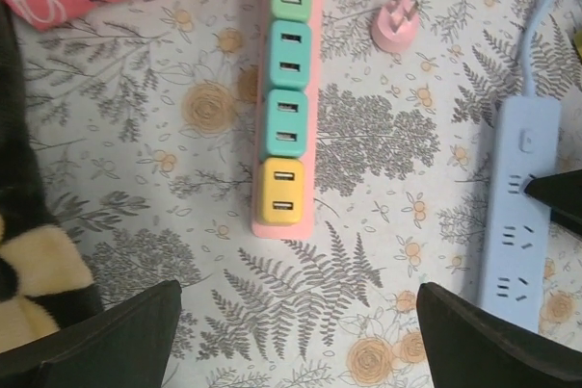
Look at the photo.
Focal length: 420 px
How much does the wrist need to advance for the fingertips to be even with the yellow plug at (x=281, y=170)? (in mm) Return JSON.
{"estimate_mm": 110}
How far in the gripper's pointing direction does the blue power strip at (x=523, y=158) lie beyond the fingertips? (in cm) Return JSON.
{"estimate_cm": 18.9}
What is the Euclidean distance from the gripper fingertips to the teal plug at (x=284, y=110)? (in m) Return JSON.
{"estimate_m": 0.141}
